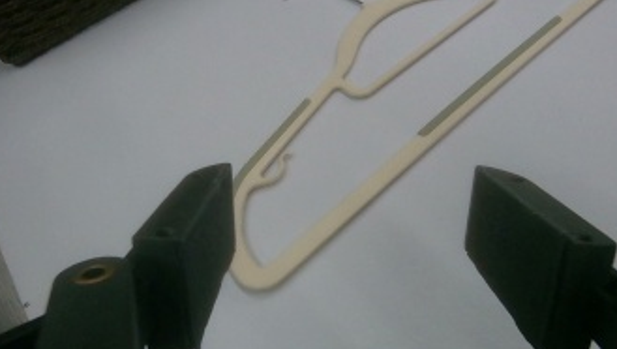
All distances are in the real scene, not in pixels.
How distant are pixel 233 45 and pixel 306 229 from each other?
0.178 meters

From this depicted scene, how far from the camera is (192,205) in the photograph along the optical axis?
8.0 centimetres

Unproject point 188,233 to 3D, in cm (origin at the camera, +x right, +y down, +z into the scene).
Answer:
(-2.1, 1.0, 7.1)

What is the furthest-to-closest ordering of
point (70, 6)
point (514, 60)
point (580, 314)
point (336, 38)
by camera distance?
point (70, 6) → point (336, 38) → point (514, 60) → point (580, 314)

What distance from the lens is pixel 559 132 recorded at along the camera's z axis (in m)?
0.239

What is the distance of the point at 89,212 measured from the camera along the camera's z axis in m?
0.258

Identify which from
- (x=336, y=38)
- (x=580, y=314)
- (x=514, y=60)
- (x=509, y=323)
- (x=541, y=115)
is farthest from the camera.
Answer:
(x=336, y=38)

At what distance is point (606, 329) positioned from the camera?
0.066 meters

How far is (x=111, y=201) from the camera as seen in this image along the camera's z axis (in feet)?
0.853

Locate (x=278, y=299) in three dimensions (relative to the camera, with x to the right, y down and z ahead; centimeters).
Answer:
(-1.5, 6.4, 21.0)

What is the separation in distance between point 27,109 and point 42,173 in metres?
0.075

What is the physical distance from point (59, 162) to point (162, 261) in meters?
0.265

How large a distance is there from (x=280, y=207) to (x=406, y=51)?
0.152m

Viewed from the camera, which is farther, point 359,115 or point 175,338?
point 359,115

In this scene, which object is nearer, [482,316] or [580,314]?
[580,314]

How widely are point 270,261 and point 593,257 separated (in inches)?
6.81

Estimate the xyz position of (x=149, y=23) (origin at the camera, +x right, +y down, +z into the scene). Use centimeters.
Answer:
(-14.3, -13.6, 36.4)

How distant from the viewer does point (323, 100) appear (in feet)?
0.919

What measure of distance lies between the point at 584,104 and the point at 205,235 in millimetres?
261

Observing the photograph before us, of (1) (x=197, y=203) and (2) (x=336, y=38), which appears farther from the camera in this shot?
(2) (x=336, y=38)

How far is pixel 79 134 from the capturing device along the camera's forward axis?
11.76 inches

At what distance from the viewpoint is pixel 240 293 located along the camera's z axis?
0.215 meters

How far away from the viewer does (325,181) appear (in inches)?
9.66
